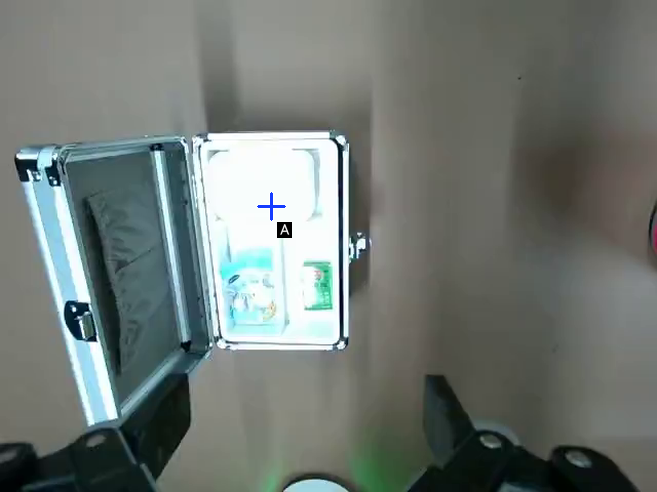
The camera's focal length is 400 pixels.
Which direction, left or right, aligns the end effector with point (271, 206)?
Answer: left
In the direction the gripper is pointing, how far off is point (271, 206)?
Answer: approx. 11.3 in
